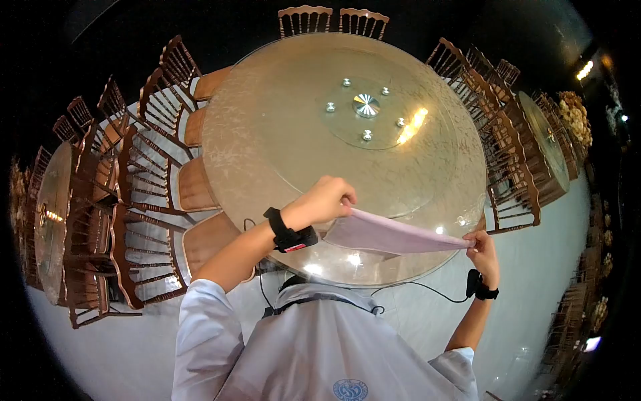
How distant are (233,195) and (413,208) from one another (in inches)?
28.08

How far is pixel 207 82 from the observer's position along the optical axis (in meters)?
1.193

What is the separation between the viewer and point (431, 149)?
0.934 meters

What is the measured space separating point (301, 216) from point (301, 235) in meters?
0.052

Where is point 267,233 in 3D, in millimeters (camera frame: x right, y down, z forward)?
(-84, 62, 301)

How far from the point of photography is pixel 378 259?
708 mm

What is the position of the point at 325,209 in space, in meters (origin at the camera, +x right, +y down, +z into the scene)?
(0.004, 0.026, 0.317)

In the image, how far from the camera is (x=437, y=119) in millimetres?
1013

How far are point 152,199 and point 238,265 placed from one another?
1829 millimetres

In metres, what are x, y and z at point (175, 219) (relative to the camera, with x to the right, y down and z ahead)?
(-1.134, 0.203, 1.275)

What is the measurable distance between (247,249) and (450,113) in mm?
1365

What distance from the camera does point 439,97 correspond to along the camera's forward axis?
1.106 meters

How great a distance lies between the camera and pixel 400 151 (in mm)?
904

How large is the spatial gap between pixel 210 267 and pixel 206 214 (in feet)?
4.081

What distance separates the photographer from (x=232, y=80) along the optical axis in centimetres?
91.2

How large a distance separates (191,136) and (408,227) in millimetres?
1321

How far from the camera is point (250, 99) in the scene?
882mm

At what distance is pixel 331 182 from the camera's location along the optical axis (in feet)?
1.110
